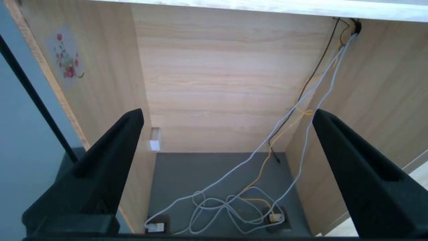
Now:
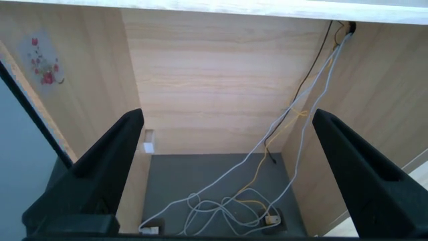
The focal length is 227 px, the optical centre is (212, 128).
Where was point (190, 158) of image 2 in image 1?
[195, 156]
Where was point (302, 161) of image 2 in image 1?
[306, 160]
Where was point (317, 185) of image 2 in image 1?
[322, 183]
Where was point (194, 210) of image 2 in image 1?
[199, 207]
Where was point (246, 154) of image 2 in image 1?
[250, 153]
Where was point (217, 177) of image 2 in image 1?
[222, 175]
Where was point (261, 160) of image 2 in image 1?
[265, 159]
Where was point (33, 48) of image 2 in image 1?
[58, 43]
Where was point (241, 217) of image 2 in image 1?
[246, 215]
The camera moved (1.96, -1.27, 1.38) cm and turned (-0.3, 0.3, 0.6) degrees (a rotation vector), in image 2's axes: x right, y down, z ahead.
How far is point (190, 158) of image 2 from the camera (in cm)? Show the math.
In image 1: (195, 156)
Lens distortion: small
Corrected for the turn = (195, 156) rotated by (0.3, -0.3, -0.6) degrees = (194, 155)
Disparity in x = 194 − 190 = 4 px, too small to triangulate
Estimated depth ≈ 116.0 cm
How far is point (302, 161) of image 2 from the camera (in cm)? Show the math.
In image 1: (306, 160)
Lens distortion: small
Corrected for the turn = (306, 160) rotated by (0.3, -0.3, -0.6) degrees = (305, 158)
Disparity in x = 305 − 302 = 3 px, too small to triangulate
Estimated depth ≈ 101.5 cm
